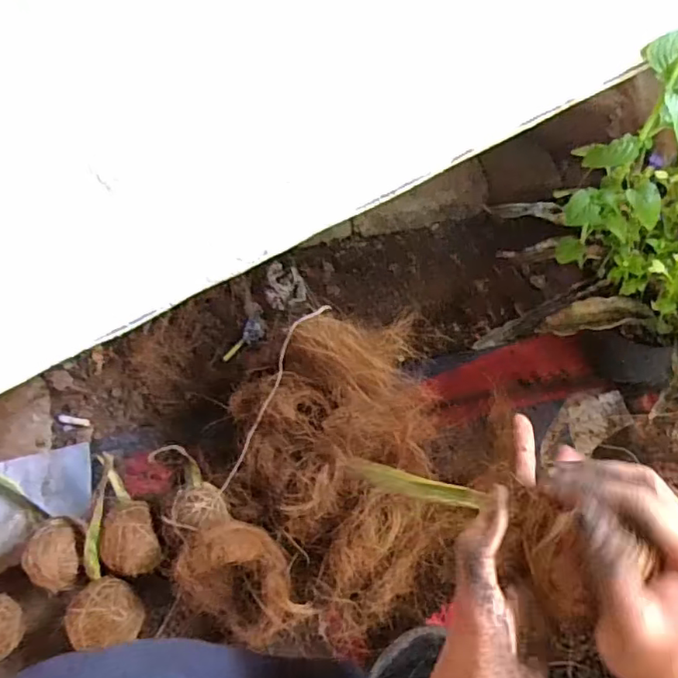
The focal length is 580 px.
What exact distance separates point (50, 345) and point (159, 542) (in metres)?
0.233

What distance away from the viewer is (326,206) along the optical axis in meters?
0.525

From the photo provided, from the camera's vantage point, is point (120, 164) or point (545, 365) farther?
point (545, 365)

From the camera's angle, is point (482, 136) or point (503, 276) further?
point (503, 276)

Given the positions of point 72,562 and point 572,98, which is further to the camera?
point 72,562

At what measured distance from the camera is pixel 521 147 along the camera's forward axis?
0.852 m

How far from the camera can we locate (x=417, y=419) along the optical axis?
0.605 meters

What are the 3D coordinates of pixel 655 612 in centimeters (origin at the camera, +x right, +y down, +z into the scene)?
(14.5, 12.5, 23.6)

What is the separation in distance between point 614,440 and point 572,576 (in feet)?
1.516

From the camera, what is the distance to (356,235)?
88.5 centimetres

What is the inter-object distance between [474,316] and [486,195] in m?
0.193

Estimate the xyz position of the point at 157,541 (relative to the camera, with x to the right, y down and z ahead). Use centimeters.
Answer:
(-19.2, 22.2, 64.4)

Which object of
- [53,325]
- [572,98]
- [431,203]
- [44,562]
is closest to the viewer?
[572,98]

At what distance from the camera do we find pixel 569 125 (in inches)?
32.50

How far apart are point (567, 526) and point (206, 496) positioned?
1.513 feet

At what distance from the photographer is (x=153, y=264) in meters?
0.535

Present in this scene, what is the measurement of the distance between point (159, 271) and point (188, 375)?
29.1cm

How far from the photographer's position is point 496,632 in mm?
252

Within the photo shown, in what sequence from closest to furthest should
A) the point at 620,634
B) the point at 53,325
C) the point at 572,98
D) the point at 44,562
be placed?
1. the point at 620,634
2. the point at 572,98
3. the point at 53,325
4. the point at 44,562

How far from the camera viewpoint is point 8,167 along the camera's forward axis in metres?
0.503

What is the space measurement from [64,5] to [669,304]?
1.792 feet

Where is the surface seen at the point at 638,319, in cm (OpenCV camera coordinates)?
(32.1, -2.2, 58.4)

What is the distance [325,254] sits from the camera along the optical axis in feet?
2.891
